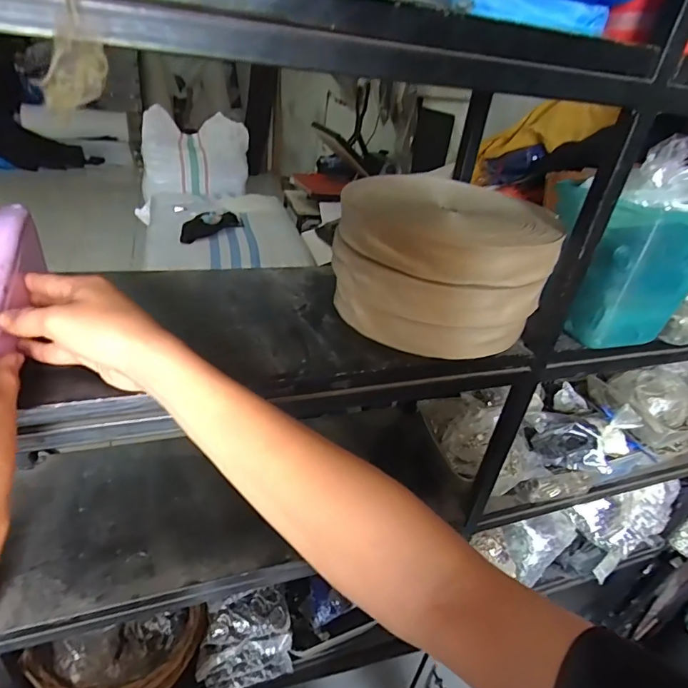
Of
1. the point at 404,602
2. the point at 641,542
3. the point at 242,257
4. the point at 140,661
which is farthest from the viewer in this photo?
the point at 242,257

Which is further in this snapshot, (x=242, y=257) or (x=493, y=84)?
(x=242, y=257)

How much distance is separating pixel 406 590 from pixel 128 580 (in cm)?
38.7

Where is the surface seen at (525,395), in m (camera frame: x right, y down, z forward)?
(0.204, 0.057, 0.507)

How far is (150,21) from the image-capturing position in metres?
0.229

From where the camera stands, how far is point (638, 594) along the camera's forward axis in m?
1.060

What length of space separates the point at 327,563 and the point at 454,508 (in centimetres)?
39.9

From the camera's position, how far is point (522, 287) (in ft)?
1.392

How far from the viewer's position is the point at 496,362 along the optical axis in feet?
1.542

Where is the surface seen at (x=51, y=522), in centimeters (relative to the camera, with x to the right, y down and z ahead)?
(-34.8, 21.2, 53.8)

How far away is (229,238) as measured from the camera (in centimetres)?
251.4

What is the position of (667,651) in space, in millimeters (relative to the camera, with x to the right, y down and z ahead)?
(937, 892, 1308)

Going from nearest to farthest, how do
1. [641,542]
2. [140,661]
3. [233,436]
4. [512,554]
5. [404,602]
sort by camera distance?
[404,602] → [233,436] → [140,661] → [512,554] → [641,542]

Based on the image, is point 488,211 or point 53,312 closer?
point 53,312

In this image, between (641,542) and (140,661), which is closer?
(140,661)

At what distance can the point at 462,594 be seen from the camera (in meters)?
0.241

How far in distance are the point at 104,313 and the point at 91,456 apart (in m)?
0.408

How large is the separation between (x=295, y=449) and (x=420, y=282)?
194mm

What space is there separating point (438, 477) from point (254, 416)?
43.5 cm

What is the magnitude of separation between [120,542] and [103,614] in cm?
7.9

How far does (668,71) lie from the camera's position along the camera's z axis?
340 millimetres

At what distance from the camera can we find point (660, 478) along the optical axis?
77.4 centimetres

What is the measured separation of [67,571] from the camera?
49.4cm
